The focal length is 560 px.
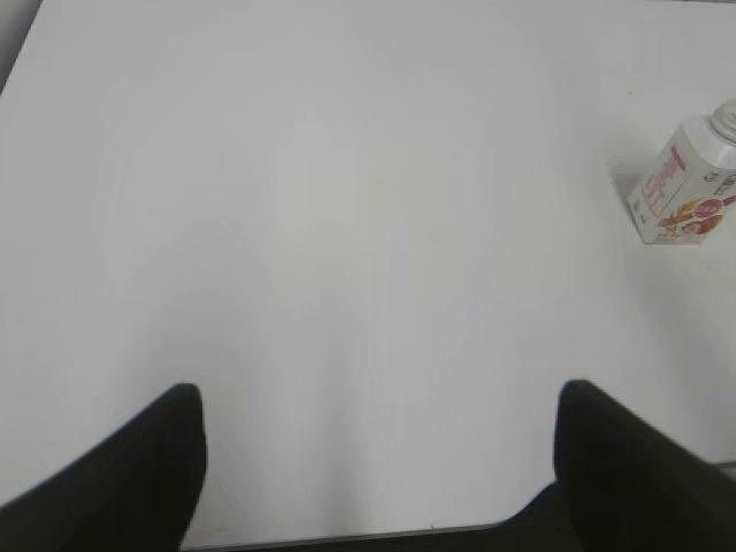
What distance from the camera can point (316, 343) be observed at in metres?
0.346

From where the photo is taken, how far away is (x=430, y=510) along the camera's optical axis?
29.0 cm

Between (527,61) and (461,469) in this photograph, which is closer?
(461,469)

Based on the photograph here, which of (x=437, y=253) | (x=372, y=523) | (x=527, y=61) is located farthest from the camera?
(x=527, y=61)

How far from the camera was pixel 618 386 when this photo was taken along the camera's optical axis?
0.342 meters

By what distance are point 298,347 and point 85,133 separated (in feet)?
0.853

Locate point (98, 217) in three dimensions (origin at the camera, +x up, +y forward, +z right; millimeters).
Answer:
(30, 396, -191)

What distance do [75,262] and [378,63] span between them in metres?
0.325

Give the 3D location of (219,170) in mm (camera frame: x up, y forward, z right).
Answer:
(69, 435, -117)

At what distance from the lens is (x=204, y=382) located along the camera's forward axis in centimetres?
32.5

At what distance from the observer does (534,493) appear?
0.299 metres

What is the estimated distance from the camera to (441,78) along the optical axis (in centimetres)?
53.3

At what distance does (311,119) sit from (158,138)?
0.124m

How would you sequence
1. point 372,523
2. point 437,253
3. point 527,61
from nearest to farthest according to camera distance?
point 372,523 < point 437,253 < point 527,61

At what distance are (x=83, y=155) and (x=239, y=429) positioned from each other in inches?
10.17

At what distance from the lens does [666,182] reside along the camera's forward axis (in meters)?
0.381

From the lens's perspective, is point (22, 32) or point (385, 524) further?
point (22, 32)

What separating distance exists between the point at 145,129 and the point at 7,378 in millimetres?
223

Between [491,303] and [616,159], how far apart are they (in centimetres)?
19.7

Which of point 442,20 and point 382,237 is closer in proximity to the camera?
point 382,237

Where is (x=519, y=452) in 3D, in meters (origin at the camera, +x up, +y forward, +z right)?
(-0.106, 0.313, 0.081)

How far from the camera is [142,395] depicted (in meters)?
0.318

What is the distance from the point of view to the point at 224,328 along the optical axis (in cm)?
34.8
